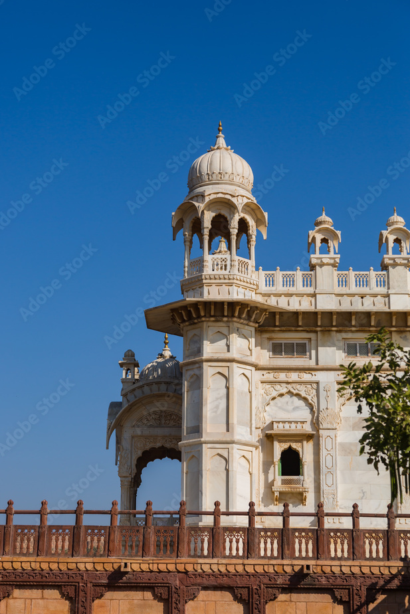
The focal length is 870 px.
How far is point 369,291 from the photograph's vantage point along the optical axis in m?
25.3

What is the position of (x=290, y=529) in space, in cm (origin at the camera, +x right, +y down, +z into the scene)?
(192, 501, 1954)

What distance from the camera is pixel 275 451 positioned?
963 inches

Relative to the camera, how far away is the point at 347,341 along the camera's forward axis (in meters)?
25.4

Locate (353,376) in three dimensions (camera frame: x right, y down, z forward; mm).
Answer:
(3051, 1431, 17821)

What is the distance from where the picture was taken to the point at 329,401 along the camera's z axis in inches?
976

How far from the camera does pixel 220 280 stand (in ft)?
80.6

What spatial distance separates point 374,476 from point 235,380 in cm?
472

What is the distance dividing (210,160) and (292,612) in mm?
13040

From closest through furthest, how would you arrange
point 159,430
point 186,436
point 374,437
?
point 374,437 → point 186,436 → point 159,430

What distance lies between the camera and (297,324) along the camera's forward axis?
83.3 feet

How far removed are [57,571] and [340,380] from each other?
9832 millimetres

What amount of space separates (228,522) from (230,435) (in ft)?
7.55

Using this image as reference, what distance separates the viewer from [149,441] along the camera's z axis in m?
28.6

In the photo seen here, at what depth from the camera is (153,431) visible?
28609 millimetres

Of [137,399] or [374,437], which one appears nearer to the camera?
[374,437]

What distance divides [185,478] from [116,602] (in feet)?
17.1

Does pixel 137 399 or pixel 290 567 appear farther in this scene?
pixel 137 399

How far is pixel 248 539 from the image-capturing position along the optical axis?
64.0ft

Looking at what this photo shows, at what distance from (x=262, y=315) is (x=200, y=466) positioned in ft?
15.4

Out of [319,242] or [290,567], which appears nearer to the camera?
[290,567]

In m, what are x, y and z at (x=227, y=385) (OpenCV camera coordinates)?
(0.63, 2.19, 24.10)

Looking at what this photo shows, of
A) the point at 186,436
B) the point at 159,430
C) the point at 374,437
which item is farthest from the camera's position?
the point at 159,430
